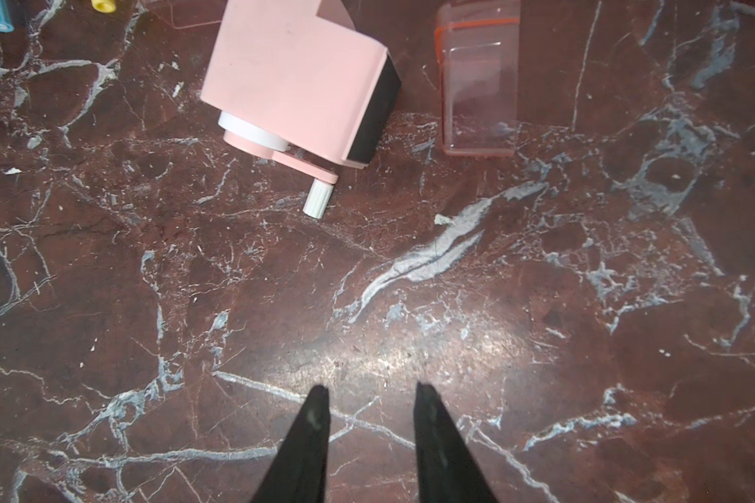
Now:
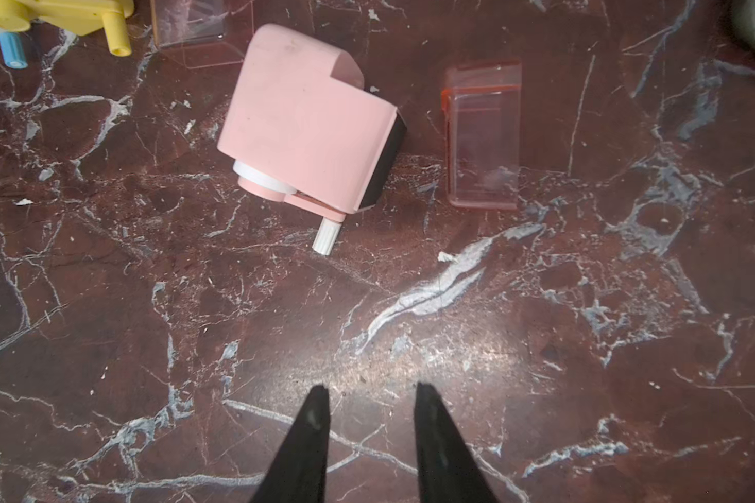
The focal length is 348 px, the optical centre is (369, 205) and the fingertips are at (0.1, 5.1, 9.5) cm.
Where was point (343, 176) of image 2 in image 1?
[331, 123]
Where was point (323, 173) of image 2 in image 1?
[310, 121]
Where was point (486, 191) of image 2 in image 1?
[483, 141]
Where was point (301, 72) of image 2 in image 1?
[286, 12]
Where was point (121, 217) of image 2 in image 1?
[109, 184]
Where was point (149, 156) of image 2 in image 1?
[137, 121]
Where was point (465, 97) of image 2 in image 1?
[460, 34]
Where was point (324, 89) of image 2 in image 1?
[310, 29]
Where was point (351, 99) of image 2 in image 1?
[338, 39]
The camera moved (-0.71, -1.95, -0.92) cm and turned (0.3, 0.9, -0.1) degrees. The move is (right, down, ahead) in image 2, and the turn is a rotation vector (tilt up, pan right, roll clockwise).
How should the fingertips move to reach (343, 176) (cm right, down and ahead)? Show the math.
Same point in image 1: (331, 123)
Lens distortion: small
With the camera's turn undone = (331, 123) rotated by (-0.3, -0.9, 0.1) degrees = (326, 125)
Parallax in y = 125 - 176 = -51 px
Pixels from centre = 125 - 205 = -80 px
Depth = (focal length * move down - pixels from centre * move ahead) / parallax = (348 * (-1.95) - (-80) * (-0.92)) / (-51) = (-678.6 - 73.6) / (-51) = -752.2 / (-51) = 14.7 cm
Right of the camera = (x - centre x) * depth / focal length = (343 - 369) * 14.7 / 348 = -1.1 cm
Down from the camera = (y - centre y) * depth / focal length = (176 - 205) * 14.7 / 348 = -1.2 cm
Offset = (right, down, depth) - fingertips = (-1.1, -1.2, 14.7) - (0.1, 5.1, 9.5) = (-1.2, -6.3, 5.2) cm
Would the fingertips close on that exact spot? no
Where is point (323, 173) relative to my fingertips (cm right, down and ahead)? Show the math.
Same point in image 1: (310, 121)
Lens distortion: small
With the camera's turn undone = (310, 121) rotated by (-0.3, -0.9, 0.1) degrees = (305, 123)
Parallax in y = 123 - 173 = -50 px
Pixels from centre = 123 - 205 = -82 px
Depth = (focal length * move down - pixels from centre * move ahead) / parallax = (348 * (-1.95) - (-82) * (-0.92)) / (-50) = (-678.6 - 75.44) / (-50) = -754.04 / (-50) = 15.1 cm
Right of the camera = (x - centre x) * depth / focal length = (323 - 369) * 15.1 / 348 = -2.0 cm
Down from the camera = (y - centre y) * depth / focal length = (173 - 205) * 15.1 / 348 = -1.4 cm
Offset = (right, down, depth) - fingertips = (-2.0, -1.4, 15.1) - (0.1, 5.1, 9.5) = (-2.1, -6.5, 5.6) cm
Would the fingertips close on that exact spot? no
